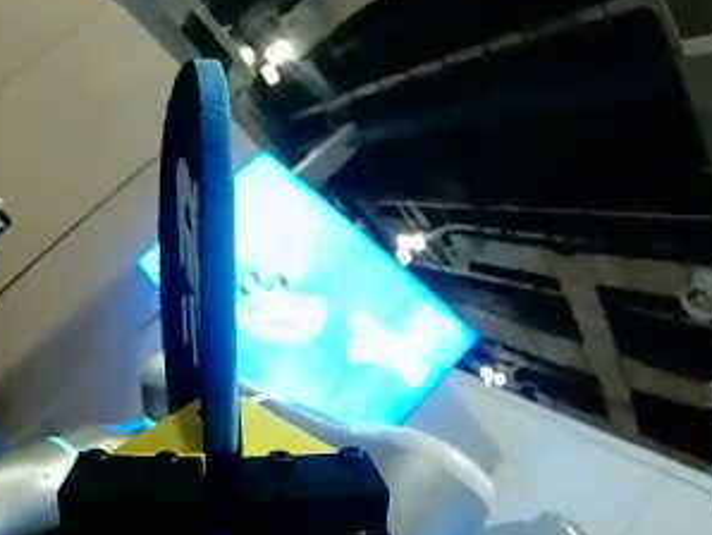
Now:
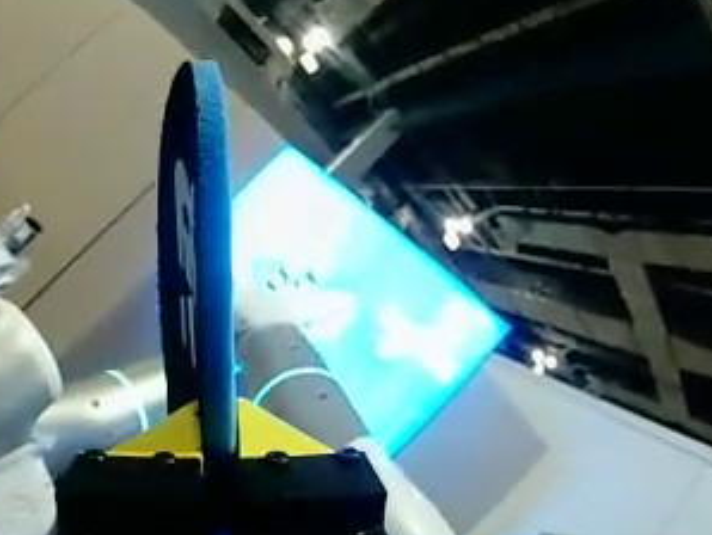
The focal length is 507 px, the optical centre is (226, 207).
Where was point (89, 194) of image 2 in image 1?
[59, 191]
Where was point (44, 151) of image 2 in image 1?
[15, 145]
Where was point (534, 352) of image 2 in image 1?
[483, 369]
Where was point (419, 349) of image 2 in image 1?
[389, 355]
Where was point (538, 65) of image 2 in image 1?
[501, 88]
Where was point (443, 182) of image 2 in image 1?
[397, 199]
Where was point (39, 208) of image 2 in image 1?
[10, 202]
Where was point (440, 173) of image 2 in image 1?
[394, 189]
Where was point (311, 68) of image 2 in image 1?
[272, 79]
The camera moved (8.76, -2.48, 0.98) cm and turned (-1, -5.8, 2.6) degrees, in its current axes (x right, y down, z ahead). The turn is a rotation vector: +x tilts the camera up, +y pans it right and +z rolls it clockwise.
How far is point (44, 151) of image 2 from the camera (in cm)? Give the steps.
In image 1: (15, 145)
Lens distortion: too large to triangulate
Estimated depth: about 214.9 cm
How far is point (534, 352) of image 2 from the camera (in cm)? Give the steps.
In image 1: (483, 369)
Lens distortion: too large to triangulate
Estimated depth: about 667.5 cm
